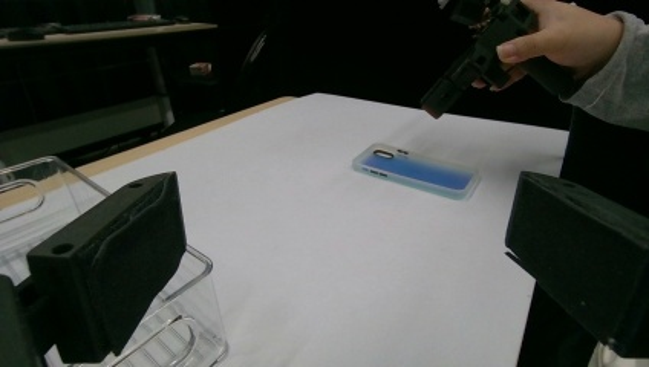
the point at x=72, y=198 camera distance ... 0.32 metres.
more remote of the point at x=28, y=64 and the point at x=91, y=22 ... The point at x=91, y=22.
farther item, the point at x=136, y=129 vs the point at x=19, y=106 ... The point at x=136, y=129.
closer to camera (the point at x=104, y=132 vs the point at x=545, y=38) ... The point at x=545, y=38.
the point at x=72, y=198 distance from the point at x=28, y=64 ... 1.66 metres.
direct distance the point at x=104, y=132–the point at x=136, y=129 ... 0.16 metres.
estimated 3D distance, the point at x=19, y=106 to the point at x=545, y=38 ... 1.90 metres.
